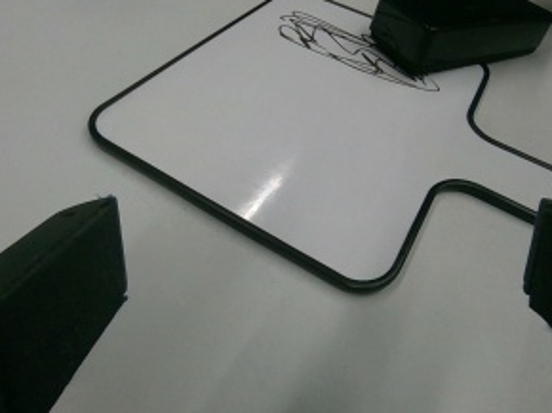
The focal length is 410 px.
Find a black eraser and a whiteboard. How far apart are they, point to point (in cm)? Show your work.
Black eraser: at (440, 29), depth ~ 23.7 cm
Whiteboard: at (280, 124), depth ~ 21.7 cm
Gap across the image ~ 10.9 cm
Depth gap = 23.7 - 21.7 = 2.0 cm
Distance = sqrt(gap across the image**2 + depth gap**2) = sqrt(10.9**2 + 2.0**2) = 11.1 cm
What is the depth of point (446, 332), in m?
0.156
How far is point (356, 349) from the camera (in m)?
0.149
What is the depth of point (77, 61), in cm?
23.9
